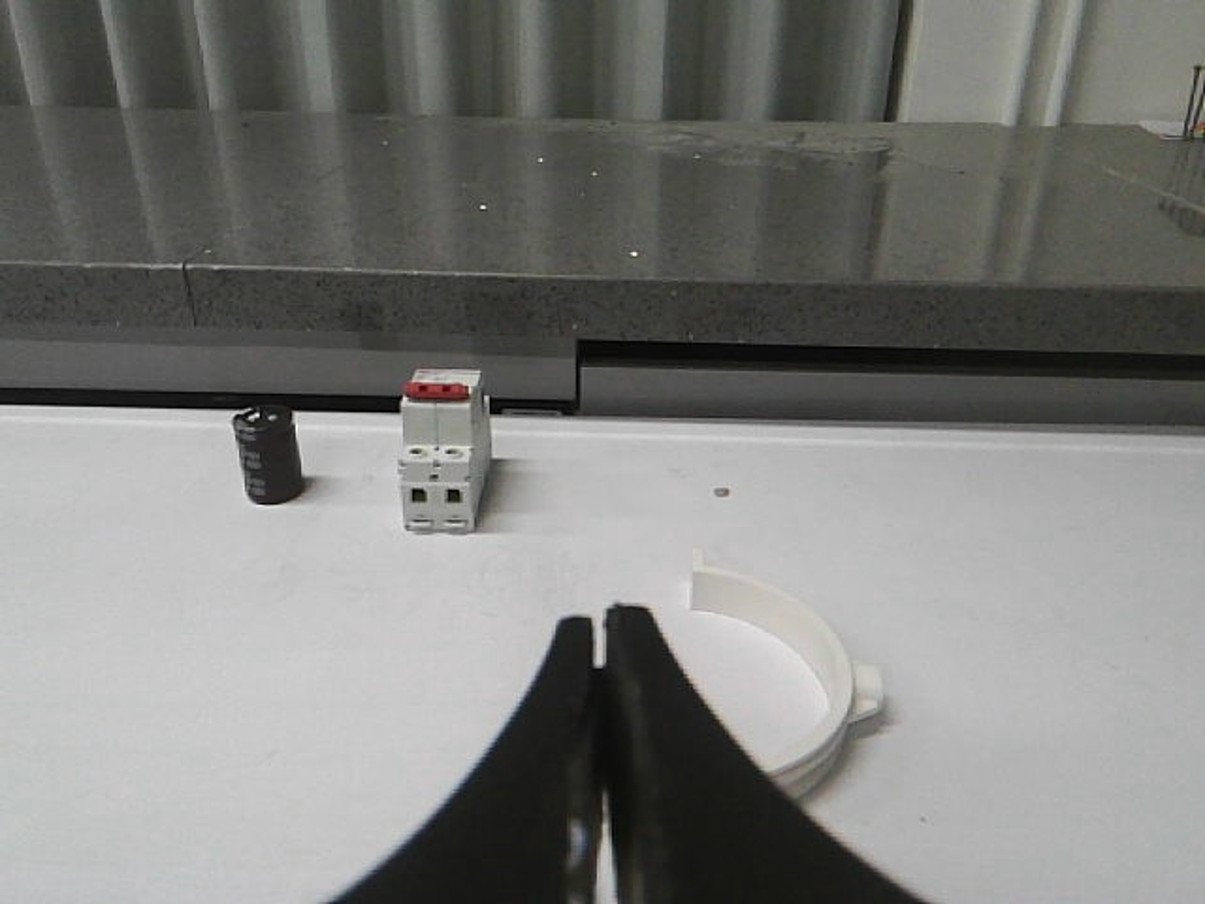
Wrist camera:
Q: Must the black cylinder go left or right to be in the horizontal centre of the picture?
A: right
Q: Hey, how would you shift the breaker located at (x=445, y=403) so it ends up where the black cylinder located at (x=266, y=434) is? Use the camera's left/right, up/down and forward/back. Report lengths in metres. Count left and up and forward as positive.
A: [0.096, -0.015, 0.025]
